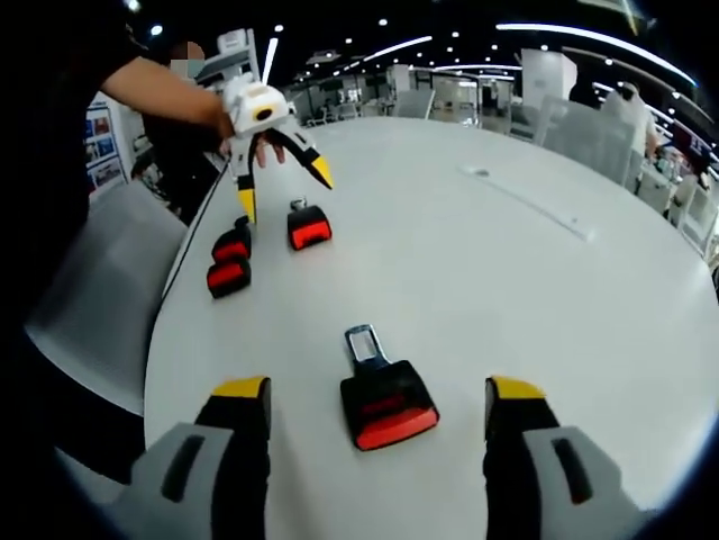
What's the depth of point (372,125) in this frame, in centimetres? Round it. roughly 106 cm
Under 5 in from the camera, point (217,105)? no
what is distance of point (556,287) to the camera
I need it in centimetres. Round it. roughly 18 cm
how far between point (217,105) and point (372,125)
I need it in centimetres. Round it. roughly 102 cm
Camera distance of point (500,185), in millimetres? roughly 369 mm
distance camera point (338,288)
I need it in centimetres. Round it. roughly 22 cm
